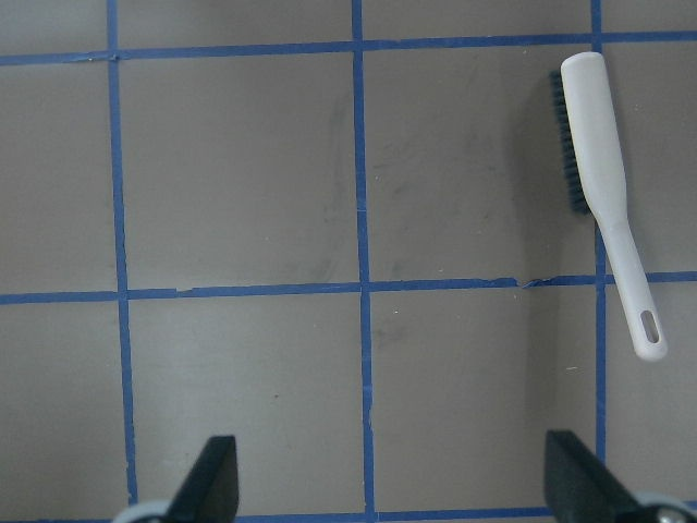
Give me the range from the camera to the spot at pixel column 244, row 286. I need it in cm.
51.2 centimetres
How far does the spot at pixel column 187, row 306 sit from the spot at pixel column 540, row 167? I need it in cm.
38.3 centimetres
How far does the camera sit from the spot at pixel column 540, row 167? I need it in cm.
50.5 centimetres
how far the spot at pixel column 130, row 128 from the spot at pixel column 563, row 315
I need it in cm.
47.7 centimetres
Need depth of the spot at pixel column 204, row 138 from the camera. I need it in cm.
50.4 centimetres
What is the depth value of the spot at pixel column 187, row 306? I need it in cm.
51.3 centimetres
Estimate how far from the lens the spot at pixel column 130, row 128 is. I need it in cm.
50.4 centimetres
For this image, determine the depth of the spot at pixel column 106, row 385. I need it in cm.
51.6 centimetres
